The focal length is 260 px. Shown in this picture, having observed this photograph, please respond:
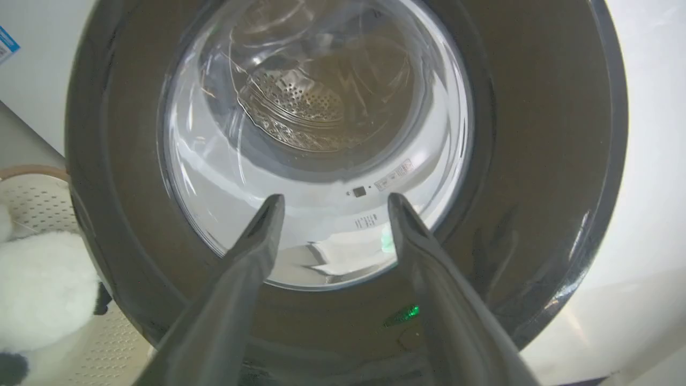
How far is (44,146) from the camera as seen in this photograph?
422 millimetres

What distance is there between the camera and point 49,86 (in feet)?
1.195

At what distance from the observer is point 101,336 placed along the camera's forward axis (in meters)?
0.413

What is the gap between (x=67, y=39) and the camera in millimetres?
326

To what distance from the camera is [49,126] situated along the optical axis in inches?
15.96

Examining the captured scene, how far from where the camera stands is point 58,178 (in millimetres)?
314
